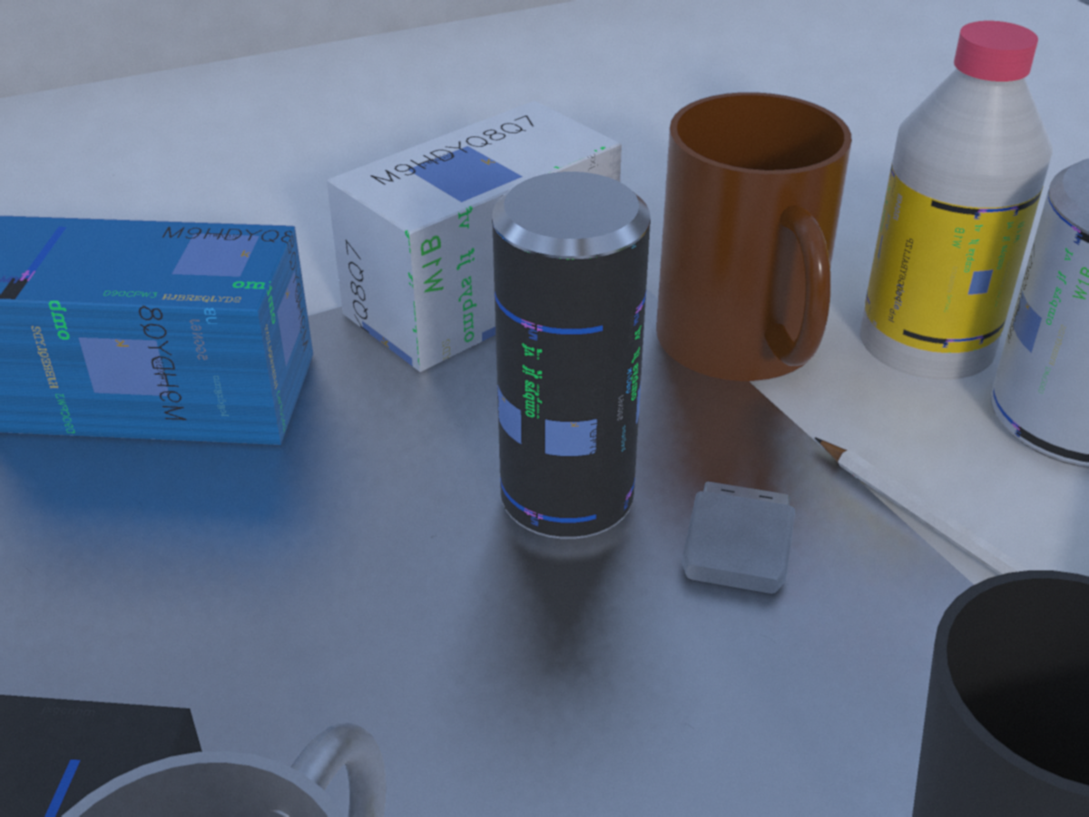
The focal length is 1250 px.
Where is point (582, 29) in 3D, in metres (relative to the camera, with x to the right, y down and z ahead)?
(0.027, -0.268, 0.883)

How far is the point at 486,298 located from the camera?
571 mm

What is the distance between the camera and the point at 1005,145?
500 millimetres

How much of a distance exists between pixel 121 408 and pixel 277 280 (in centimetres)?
8.5

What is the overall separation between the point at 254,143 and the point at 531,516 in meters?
0.376

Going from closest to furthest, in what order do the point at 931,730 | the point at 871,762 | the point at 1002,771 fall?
the point at 1002,771 < the point at 931,730 < the point at 871,762

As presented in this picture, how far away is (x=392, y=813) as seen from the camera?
389 millimetres

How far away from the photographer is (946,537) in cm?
48.0

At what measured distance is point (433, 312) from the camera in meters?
0.552

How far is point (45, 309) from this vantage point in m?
0.489

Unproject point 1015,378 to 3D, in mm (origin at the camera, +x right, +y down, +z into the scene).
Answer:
(196, -12, 519)

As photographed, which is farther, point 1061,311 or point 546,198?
point 1061,311

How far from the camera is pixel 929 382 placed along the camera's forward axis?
564 millimetres

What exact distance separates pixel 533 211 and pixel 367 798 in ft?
0.628

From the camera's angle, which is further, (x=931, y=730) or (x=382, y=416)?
(x=382, y=416)

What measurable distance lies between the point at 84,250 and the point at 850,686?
13.67 inches

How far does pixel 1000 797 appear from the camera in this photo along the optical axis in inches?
11.53
